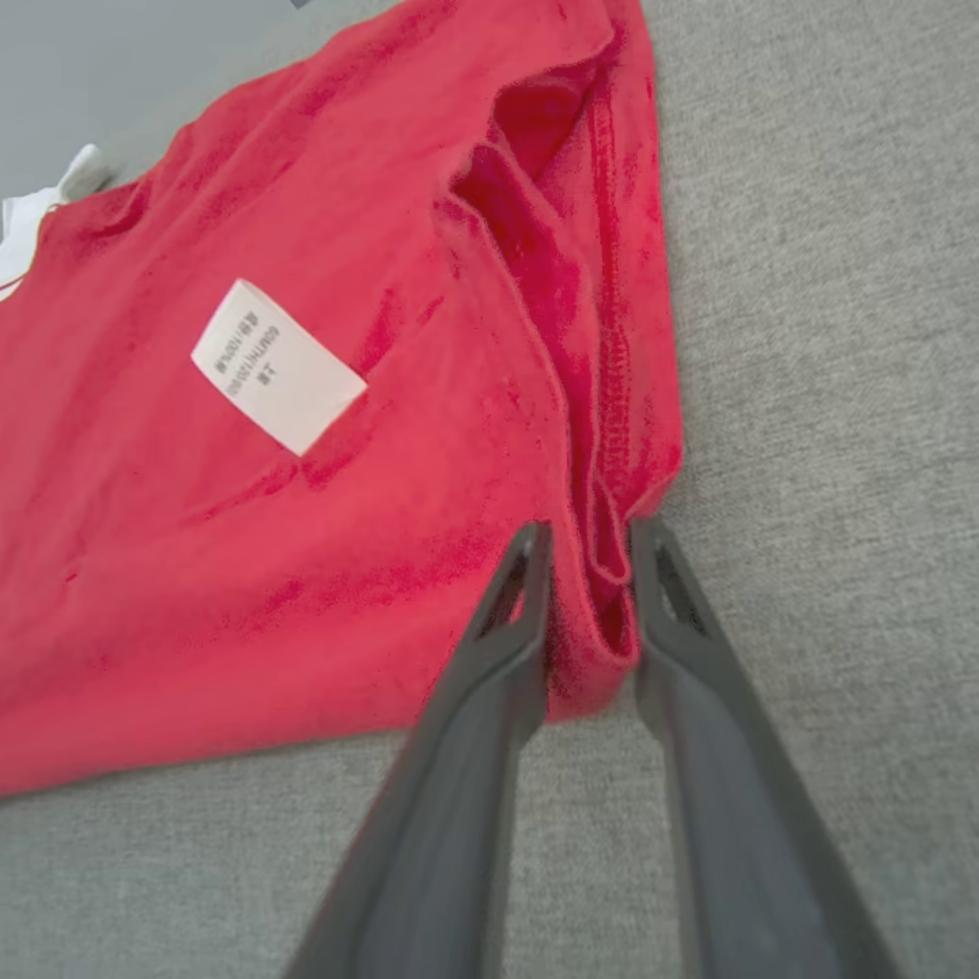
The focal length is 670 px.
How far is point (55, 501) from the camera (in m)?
0.22
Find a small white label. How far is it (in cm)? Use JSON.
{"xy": [261, 358], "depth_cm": 14.4}
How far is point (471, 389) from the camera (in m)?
0.15
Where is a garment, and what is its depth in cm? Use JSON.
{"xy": [128, 589], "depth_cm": 17.2}
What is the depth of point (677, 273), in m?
0.15
